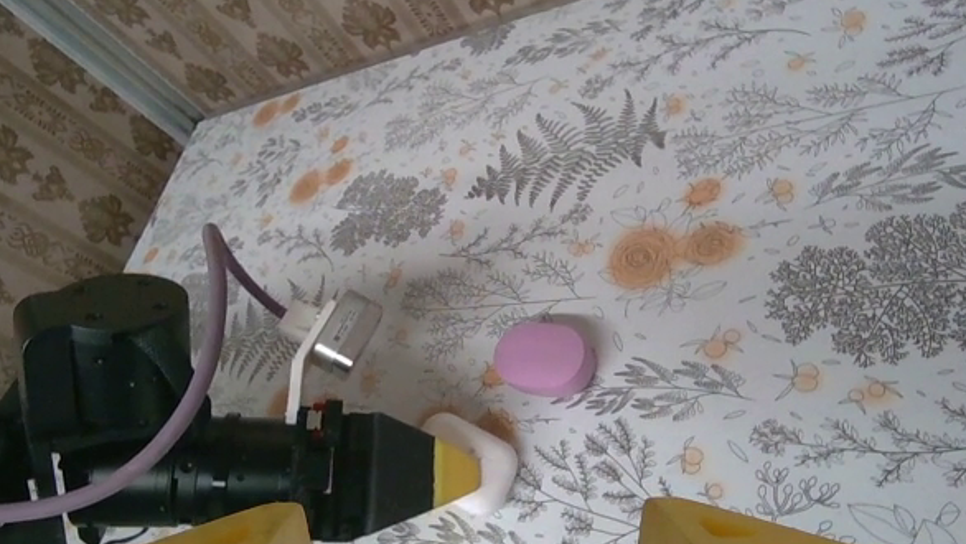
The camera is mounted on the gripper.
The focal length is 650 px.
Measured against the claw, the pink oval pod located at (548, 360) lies right.
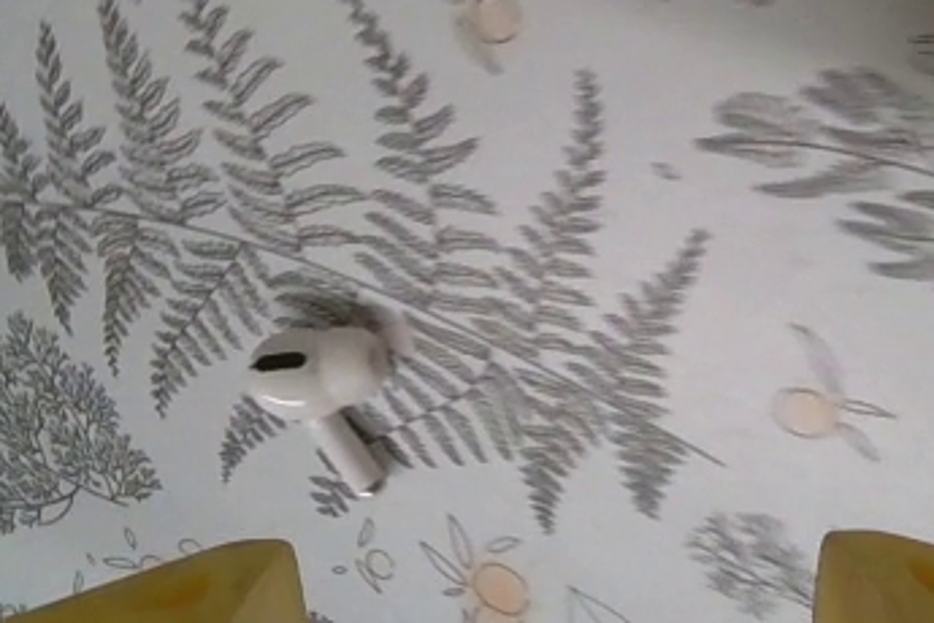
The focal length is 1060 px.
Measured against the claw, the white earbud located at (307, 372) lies left.
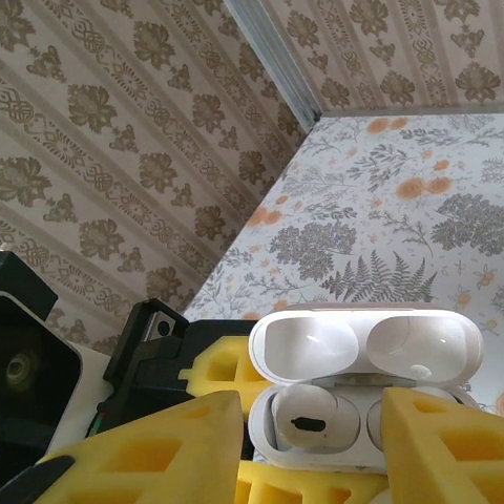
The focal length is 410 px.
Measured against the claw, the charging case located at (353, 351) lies right.
